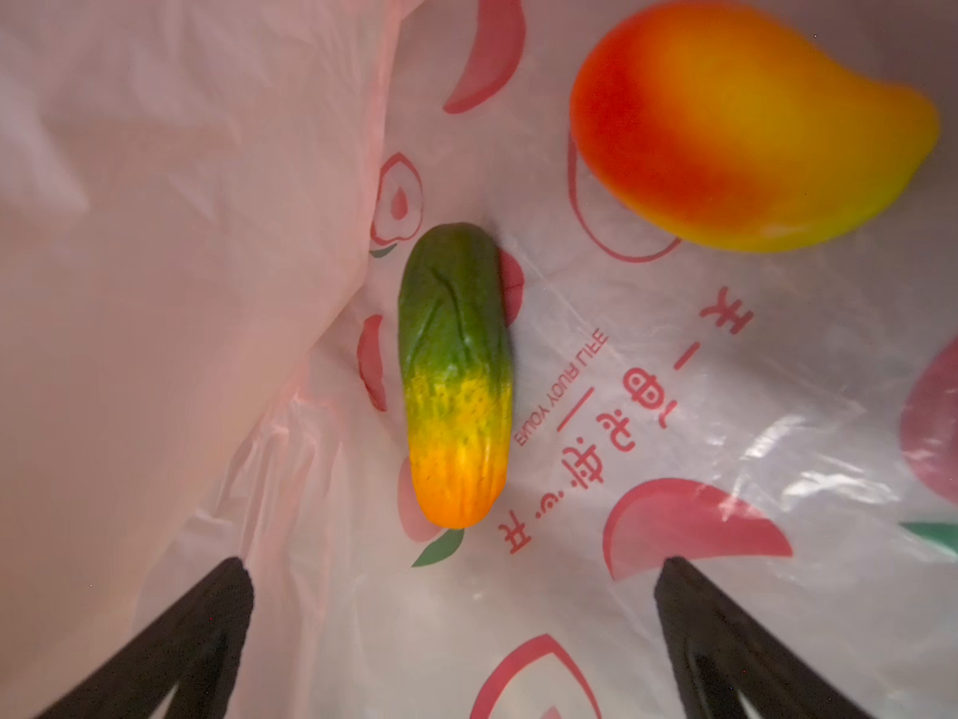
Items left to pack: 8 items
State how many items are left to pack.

There are 8 items left to pack.

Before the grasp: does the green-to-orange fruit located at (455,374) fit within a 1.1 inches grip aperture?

No.

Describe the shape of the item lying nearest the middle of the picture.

It is a long, slightly tapered cylinder with rounded ends.

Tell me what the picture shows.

A green-to-orange cucumber-like item and a red-and-yellow mango-like item lie on translucent plastic printed with red fruit designs and writing, with two dark gripper fingertips at the bottom edge.

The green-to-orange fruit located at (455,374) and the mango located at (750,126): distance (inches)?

It's about 4.6 inches.

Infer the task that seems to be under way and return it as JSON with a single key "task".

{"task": "picking up or placing toy produce in a plastic bag"}

